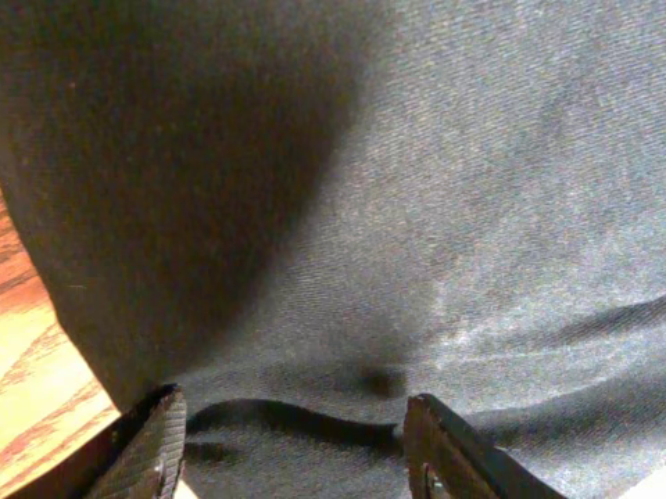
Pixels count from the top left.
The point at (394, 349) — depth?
4.7 inches
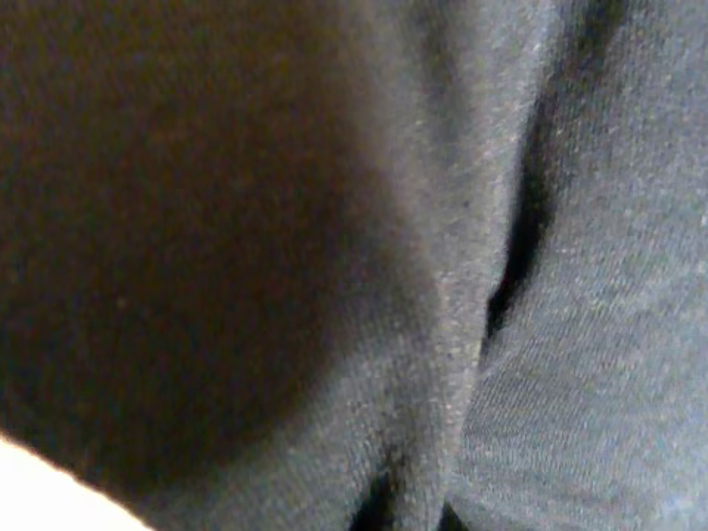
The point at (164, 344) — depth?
3.1 inches
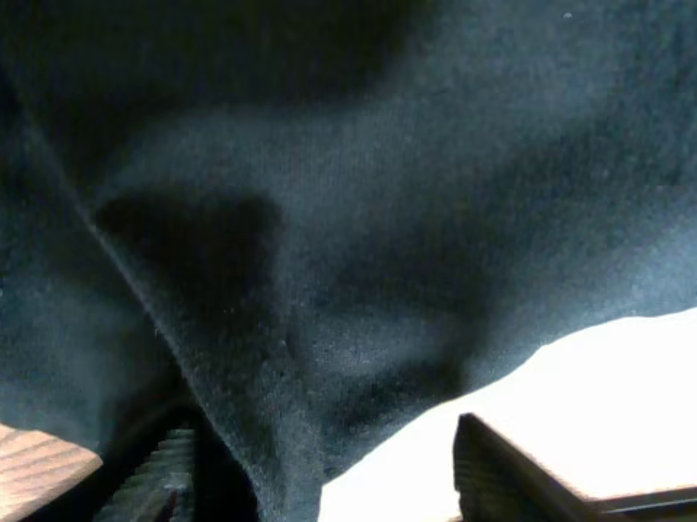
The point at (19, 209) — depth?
3.1 inches
